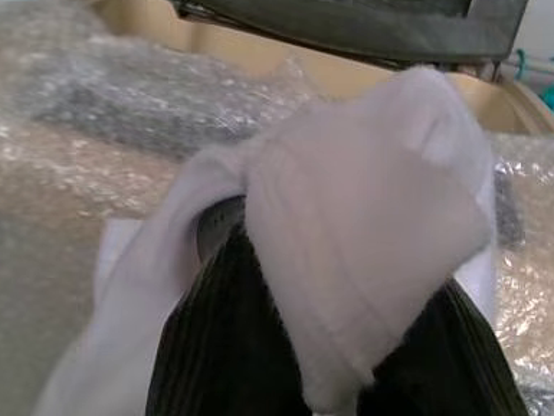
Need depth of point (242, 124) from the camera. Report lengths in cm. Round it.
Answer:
Close to 34 cm.
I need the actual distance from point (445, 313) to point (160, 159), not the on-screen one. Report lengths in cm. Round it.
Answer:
26 cm or so.
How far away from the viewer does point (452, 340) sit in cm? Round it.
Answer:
I'd estimate 6 cm.
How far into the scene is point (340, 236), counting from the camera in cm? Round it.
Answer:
6 cm, roughly.
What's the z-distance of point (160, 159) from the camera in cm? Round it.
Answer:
Depth: 31 cm.
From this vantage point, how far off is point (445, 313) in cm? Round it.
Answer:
About 7 cm from the camera.
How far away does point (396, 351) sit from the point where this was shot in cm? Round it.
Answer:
The camera is 7 cm from point (396, 351).
